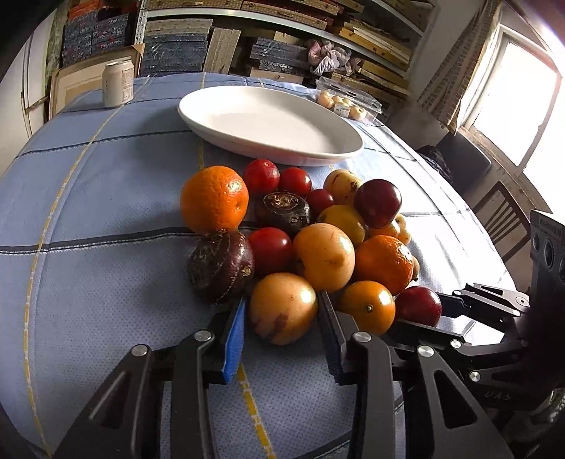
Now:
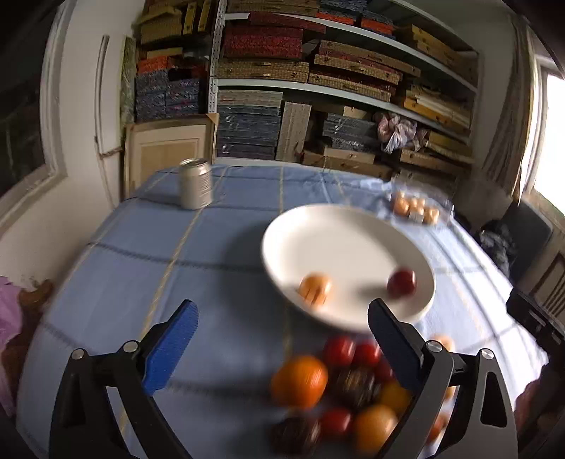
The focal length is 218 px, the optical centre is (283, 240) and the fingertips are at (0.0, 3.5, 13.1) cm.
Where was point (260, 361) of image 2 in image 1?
[172, 198]
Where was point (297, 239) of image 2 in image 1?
[215, 108]
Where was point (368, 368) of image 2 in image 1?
[299, 194]
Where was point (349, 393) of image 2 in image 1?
[281, 212]
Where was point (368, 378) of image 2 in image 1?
[302, 201]
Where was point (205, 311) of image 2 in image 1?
[117, 168]
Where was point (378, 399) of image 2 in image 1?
[319, 221]
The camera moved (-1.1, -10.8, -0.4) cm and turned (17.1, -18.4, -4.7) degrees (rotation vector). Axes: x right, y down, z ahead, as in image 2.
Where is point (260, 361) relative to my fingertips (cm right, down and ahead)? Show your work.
Same point in image 1: (172, 198)
Lens distortion: too large to triangulate
Depth by eye ≈ 19.0 cm
Right of the camera ≈ -2.3 cm
Down from the camera ≈ 12.0 cm
Offset = (right, down, depth) − fingertips = (-2.3, 12.0, 19.0) − (0.0, 3.5, 13.1) = (-2.3, 8.5, 5.9) cm
Between the fingers? no
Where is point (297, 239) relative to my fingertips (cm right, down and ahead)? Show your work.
Same point in image 1: (215, 108)
Lens distortion: too large to triangulate
Depth by eye ≈ 33.6 cm
Right of the camera ≈ 2.2 cm
Down from the camera ≈ 0.0 cm
Offset = (right, down, depth) − fingertips = (2.2, 0.0, 33.6) − (0.0, 3.5, 13.1) = (2.2, -3.5, 20.5) cm
Between the fingers? no
